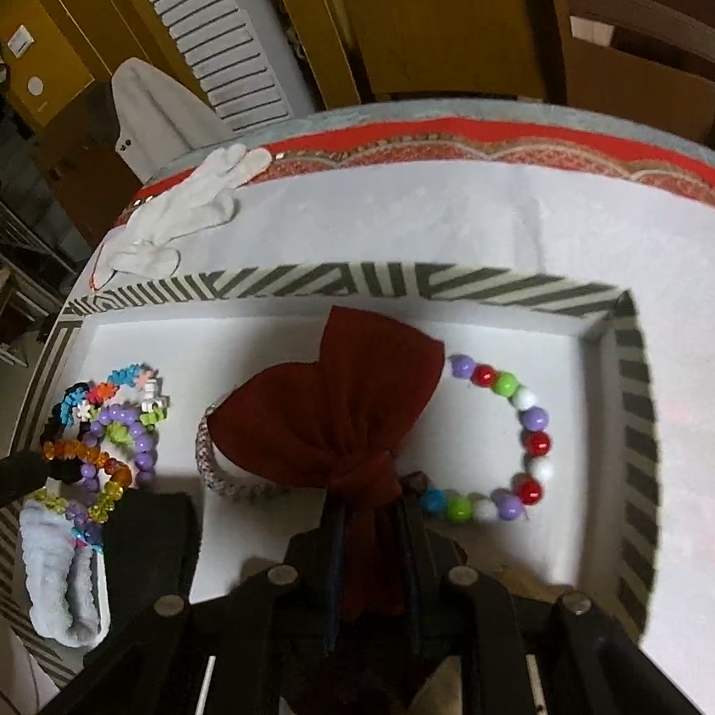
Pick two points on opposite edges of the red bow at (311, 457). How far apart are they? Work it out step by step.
Real size ~ 6.1 cm
Endpoints: (213, 441), (395, 471)
Size in the image = sqrt((395 - 213)**2 + (471 - 441)**2) = 184 px
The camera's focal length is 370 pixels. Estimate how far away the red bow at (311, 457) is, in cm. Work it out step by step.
Depth = focal length * real size / size in the image = 370 * 6.1 / 184 = 12.3 cm
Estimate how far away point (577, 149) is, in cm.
18.8
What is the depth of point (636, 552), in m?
0.08
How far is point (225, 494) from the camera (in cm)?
15.1
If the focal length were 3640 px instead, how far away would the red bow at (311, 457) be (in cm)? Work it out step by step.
Depth = focal length * real size / size in the image = 3640 * 6.1 / 184 = 120.7 cm
